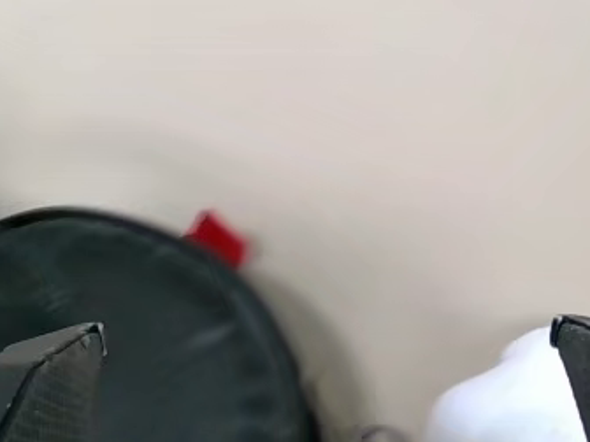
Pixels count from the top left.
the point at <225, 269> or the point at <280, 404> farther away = The point at <225, 269>
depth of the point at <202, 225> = 0.24 meters
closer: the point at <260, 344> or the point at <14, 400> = The point at <14, 400>
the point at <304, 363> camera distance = 0.22 meters
